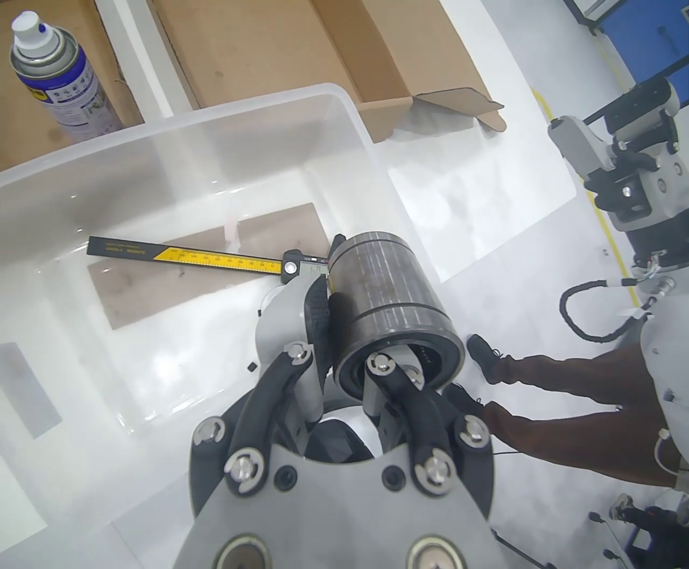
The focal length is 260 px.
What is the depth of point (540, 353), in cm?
146.9
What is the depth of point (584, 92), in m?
2.165
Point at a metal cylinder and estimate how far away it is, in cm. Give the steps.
Position in the image: (384, 301)
Edge pixels: (330, 320), (441, 305)
Size in pixels = sqrt((441 - 330)^2 + (320 - 305)^2) = 112 px
True size ≈ 4.8 cm
Depth = focal length * true size / size in pixels = 260 * 4.8 / 112 = 11.1 cm
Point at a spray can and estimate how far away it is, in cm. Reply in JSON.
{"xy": [75, 82], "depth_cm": 15.0}
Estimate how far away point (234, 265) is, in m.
0.243
